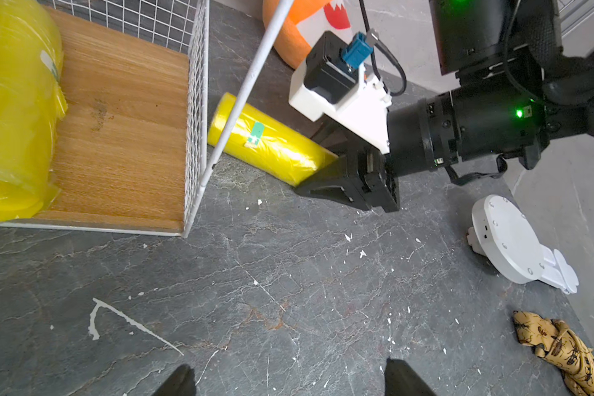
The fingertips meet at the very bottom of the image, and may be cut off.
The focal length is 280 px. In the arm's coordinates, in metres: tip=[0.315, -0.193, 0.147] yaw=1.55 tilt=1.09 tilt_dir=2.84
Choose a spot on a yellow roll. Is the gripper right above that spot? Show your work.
Yellow roll: pixel (263, 142)
Spot straight below the gripper: (201, 395)
Gap right in the picture ≈ 0.017 m
Gap up in the picture ≈ 0.199 m
Picture right, in the arm's axes = (cos(yaw), sin(yaw)) = (cos(1.55), sin(1.55)) = (0.021, 1.000)
Picture up, in the arm's axes = (-sin(yaw), cos(yaw)) = (-1.000, 0.021)
Move = gap right × picture right + gap up × picture up = 0.017 × (0.021, 1.000) + 0.199 × (-1.000, 0.021) = (-0.199, 0.021) m
New position = tip + move = (0.315, -0.193) + (-0.199, 0.021) = (0.116, -0.172) m
Distance to move = √((-0.199)² + 0.021²) = 0.200 m
Lined up (within 0.02 m)? 0.200 ≥ 0.02, so no
